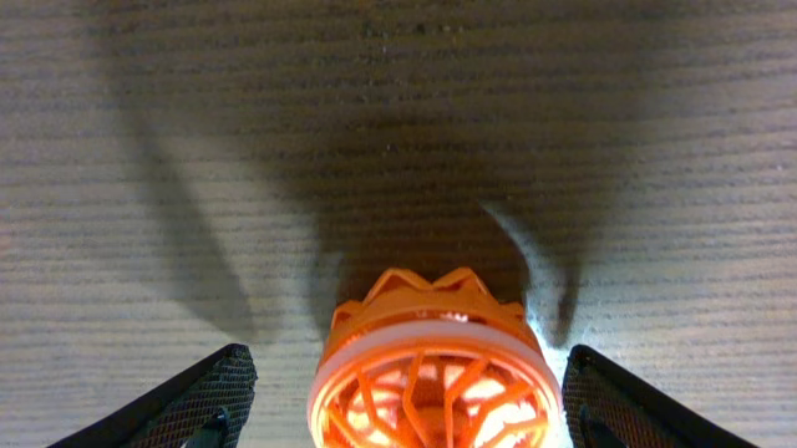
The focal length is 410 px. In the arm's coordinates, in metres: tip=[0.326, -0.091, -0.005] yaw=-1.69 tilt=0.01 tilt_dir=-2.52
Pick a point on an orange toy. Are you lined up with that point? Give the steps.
Orange toy: at (436, 378)
Going straight down, the gripper lands at: (397, 367)
Error right in the image ≈ 0.006 m
Error up in the image ≈ 0.015 m (measured in the arm's xy plane; from this camera angle, the point appears below the landing spot)
Image right, in the arm's axes = (cos(yaw), sin(yaw)) = (cos(-1.69), sin(-1.69)) = (-0.119, -0.993)
Image up, in the arm's axes = (-sin(yaw), cos(yaw)) = (0.993, -0.119)
Move = error right · image right + error up · image up = 0.006 · (-0.119, -0.993) + 0.015 · (0.993, -0.119) = (0.014, -0.008) m
New position = tip + move = (0.326, -0.091) + (0.014, -0.008) = (0.340, -0.099) m
Length of the move = √(0.014² + (-0.008)²) = 0.016 m
Lined up (within 0.02 m)? 0.016 < 0.02, so yes
